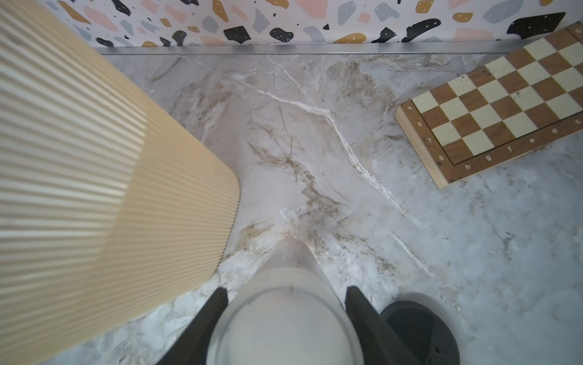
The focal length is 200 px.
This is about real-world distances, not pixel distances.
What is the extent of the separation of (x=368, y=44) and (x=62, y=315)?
1.633ft

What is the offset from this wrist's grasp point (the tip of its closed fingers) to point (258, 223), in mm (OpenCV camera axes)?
(-47, 13, 232)

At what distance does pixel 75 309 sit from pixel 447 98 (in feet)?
1.418

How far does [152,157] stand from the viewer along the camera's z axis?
167mm

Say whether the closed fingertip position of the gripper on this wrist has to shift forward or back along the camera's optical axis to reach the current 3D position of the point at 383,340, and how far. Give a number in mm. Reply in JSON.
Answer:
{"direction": "back", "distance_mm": 31}

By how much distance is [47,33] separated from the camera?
0.345ft

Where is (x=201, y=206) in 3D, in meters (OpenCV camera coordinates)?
(-0.103, 0.028, 0.244)

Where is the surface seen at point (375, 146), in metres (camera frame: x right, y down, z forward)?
(0.136, -0.050, 0.316)

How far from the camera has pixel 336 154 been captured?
1.071ft

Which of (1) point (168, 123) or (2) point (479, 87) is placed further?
(2) point (479, 87)

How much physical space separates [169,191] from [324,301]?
0.174 metres

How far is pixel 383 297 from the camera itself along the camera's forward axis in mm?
266

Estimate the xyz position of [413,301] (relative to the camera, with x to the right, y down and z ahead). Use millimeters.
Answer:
(160, 141, 257)

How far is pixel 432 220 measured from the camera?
0.898 ft

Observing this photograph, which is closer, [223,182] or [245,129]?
[223,182]

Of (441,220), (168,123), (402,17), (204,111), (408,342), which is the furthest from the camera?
(204,111)

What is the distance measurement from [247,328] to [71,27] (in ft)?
2.680

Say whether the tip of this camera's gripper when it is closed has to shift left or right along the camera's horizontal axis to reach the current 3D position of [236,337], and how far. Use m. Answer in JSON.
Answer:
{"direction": "left", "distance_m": 0.017}

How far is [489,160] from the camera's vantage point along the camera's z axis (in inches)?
9.81

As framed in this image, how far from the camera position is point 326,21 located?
37.0 cm

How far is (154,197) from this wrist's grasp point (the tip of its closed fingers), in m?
0.143

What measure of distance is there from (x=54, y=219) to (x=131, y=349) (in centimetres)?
33.4

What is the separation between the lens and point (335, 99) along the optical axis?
1.149 ft

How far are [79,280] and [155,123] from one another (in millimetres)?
115

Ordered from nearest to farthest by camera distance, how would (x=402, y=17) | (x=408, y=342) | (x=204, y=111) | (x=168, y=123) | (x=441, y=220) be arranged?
(x=168, y=123) → (x=408, y=342) → (x=441, y=220) → (x=402, y=17) → (x=204, y=111)

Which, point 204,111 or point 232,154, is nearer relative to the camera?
point 232,154

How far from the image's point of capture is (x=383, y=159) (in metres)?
0.308
